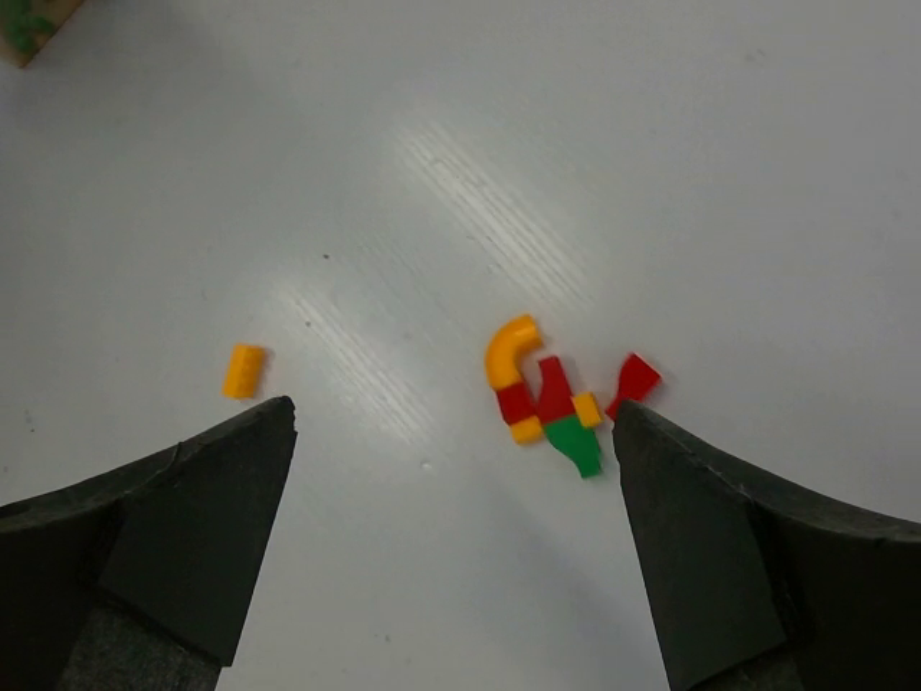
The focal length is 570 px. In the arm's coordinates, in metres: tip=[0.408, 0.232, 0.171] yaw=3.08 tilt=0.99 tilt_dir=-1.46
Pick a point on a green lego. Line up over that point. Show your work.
Green lego: pixel (577, 442)
Spot straight below the gripper: (533, 403)
Offset right in the picture ≈ 0.022 m
Offset up in the picture ≈ -0.020 m
Picture right, in the arm's axes = (cos(yaw), sin(yaw)) = (cos(3.08), sin(3.08)) = (-0.998, 0.062)
Picture up, in the arm's axes = (-sin(yaw), cos(yaw)) = (-0.062, -0.998)
Move = offset right · picture right + offset up · picture up = 0.022 · (-0.998, 0.062) + (-0.020) · (-0.062, -0.998) = (-0.021, 0.021) m
New position = tip + move = (0.408, 0.232) + (-0.021, 0.021) = (0.387, 0.253) m
Length of the move = √((-0.021)² + 0.021²) = 0.030 m
Lined up to begin with (within 0.02 m)? 0.030 ≥ 0.02, so no
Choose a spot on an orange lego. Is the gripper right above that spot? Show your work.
Orange lego: pixel (245, 370)
Spot straight below the gripper: (533, 403)
Offset right in the picture ≈ -0.171 m
Offset up in the picture ≈ 0.017 m
Picture right, in the arm's axes = (cos(yaw), sin(yaw)) = (cos(3.08), sin(3.08)) = (-0.998, 0.062)
Picture up, in the arm's axes = (-sin(yaw), cos(yaw)) = (-0.062, -0.998)
Move = offset right · picture right + offset up · picture up = -0.171 · (-0.998, 0.062) + 0.017 · (-0.062, -0.998) = (0.170, -0.028) m
New position = tip + move = (0.408, 0.232) + (0.170, -0.028) = (0.578, 0.204) m
Length of the move = √(0.170² + (-0.028)²) = 0.172 m
Lined up (within 0.02 m)? 0.172 ≥ 0.02, so no
